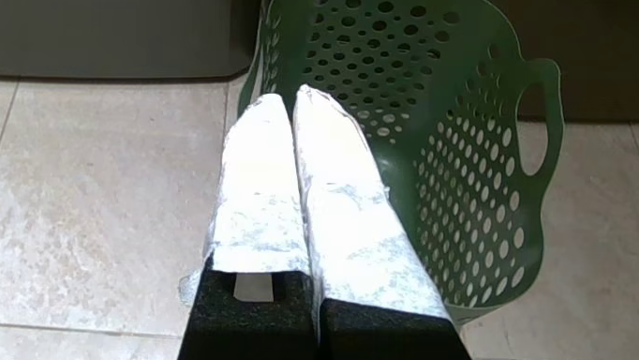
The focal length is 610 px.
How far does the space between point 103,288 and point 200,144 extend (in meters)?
0.27

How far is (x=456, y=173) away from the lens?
31.33 inches

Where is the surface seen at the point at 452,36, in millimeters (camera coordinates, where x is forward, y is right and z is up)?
(765, 160, 179)

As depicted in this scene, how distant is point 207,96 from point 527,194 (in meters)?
0.56

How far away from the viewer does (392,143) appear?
949 millimetres

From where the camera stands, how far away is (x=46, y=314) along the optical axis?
0.77m

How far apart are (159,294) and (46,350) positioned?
158 millimetres

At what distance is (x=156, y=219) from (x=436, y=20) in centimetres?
47.0

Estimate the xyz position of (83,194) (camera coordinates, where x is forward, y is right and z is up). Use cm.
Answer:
(86.4, -35.0, -2.2)

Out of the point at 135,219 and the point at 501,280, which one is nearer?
the point at 501,280

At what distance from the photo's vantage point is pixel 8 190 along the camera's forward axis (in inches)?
33.31

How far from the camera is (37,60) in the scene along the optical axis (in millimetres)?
892

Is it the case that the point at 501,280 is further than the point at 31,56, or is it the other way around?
the point at 31,56

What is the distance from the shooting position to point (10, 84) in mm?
934

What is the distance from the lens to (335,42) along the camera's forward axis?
0.79m

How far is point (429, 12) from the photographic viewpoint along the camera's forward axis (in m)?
0.74

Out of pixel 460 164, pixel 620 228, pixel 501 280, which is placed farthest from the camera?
pixel 620 228

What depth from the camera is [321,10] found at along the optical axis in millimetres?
739

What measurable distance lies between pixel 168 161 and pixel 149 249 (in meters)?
0.15

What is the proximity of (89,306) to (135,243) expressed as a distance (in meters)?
0.11

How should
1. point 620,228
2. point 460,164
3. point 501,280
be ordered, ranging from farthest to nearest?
point 620,228 → point 460,164 → point 501,280

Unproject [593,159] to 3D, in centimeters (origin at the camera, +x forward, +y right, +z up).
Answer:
(105.2, 44.1, 3.6)
